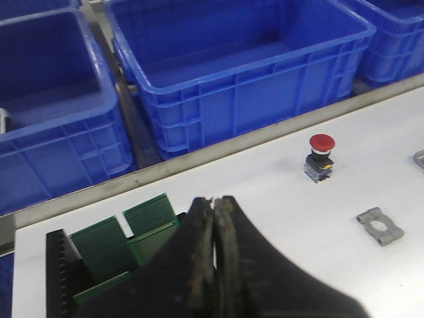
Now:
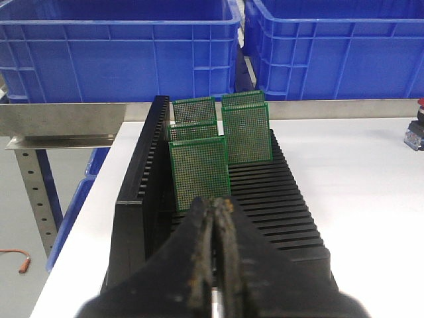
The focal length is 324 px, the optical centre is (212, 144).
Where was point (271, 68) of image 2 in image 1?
[165, 129]
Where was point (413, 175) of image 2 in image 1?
[317, 219]
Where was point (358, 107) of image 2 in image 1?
[257, 135]
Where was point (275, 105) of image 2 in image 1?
[179, 160]
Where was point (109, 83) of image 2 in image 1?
out of view
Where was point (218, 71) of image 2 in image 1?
[109, 150]
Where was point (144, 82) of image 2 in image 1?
[25, 186]
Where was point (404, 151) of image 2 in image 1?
[306, 185]
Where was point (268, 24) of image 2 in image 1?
[149, 94]
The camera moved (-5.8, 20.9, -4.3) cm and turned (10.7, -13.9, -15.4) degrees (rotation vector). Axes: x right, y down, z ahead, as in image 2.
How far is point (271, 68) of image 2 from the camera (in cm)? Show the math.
Match in image 1: (165, 129)
Lens distortion: small
Without the rotation = (165, 129) rotated by (-10.7, 13.9, 15.4) degrees = (241, 188)
Shift in y = 188 - 68 = 120 px
Pixels from centre = 188 - 144 = 44 px
Depth = (focal length × move down - pixels from centre × move ahead) / shift = (324 × 20.9 - 44 × (-4.3)) / 120 = (6771.6 - (-189.2)) / 120 = 6960.8 / 120 = 58.0 cm
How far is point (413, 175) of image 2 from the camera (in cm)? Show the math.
Match in image 1: (317, 219)
Lens distortion: small
Without the rotation = (317, 219) rotated by (-10.7, 13.9, 15.4) degrees = (386, 342)
Shift in y = 342 - 175 = 167 px
Pixels from centre = 342 - 144 = 198 px
Depth = (focal length × move down - pixels from centre × move ahead) / shift = (324 × 20.9 - 198 × (-4.3)) / 167 = (6771.6 - (-851.4)) / 167 = 7623 / 167 = 45.6 cm
